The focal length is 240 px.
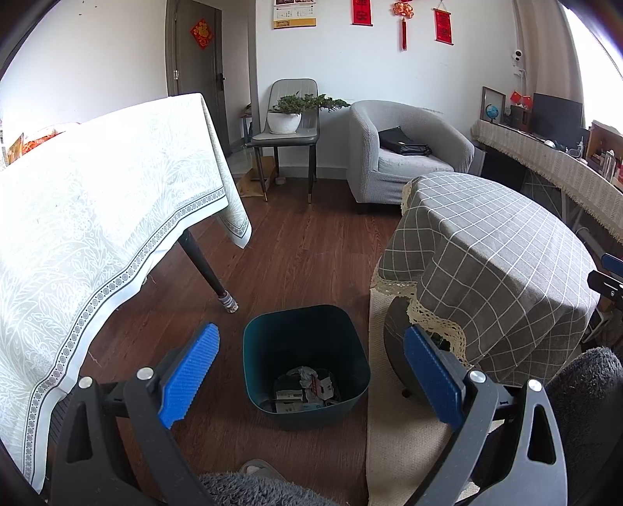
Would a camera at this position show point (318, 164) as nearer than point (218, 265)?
No

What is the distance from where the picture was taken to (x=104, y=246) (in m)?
0.25

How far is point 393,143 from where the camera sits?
126.8 centimetres

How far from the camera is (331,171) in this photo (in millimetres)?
1797

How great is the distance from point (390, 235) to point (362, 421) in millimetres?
941

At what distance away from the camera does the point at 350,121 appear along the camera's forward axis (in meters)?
1.22

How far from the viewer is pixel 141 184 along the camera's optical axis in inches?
12.45

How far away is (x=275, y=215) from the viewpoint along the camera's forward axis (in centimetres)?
140.8

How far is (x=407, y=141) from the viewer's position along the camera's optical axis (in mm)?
1302

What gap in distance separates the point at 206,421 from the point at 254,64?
2.11m

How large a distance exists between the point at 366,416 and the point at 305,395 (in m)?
0.18

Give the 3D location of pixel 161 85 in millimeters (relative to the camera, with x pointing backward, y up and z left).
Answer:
(-1366, 1502, 1292)

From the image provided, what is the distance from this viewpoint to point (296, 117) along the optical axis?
132.5cm

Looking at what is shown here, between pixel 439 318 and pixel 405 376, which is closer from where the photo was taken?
pixel 439 318

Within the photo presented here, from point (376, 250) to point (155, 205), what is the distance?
3.178 ft

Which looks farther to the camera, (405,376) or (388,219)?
(388,219)

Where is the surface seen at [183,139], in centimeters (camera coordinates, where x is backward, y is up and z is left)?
(-39.0, 23.7, 25.3)
